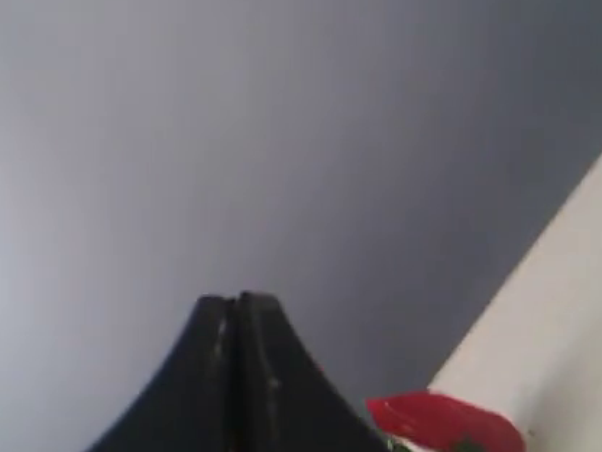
A string stretched from the surface at (36, 294) to the surface at (498, 325) would measure 647 mm.
The depth of the surface at (119, 336) is 1025 mm.
In camera coordinates, the surface at (36, 294) has a depth of 1010 mm.
Relative to the camera, the surface at (310, 442) sits at a depth of 77 mm.
